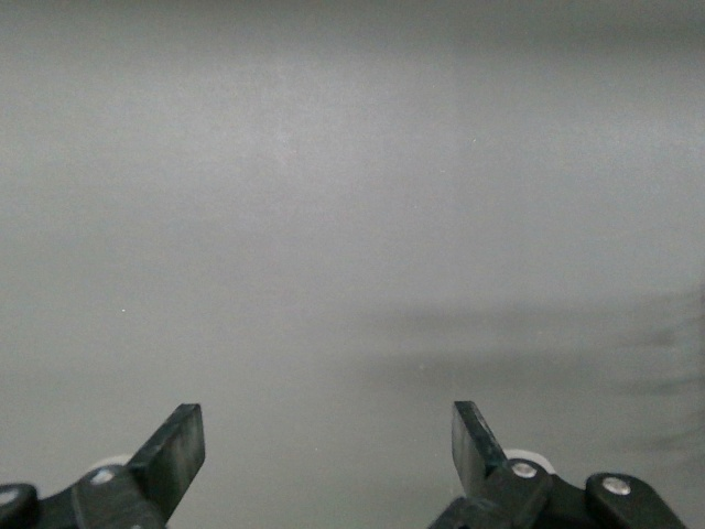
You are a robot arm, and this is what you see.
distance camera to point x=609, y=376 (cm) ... 55.4
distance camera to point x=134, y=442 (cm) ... 58.6
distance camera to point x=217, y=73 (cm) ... 51.5
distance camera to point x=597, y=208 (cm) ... 52.5
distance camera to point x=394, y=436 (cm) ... 57.4
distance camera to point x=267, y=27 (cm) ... 50.7
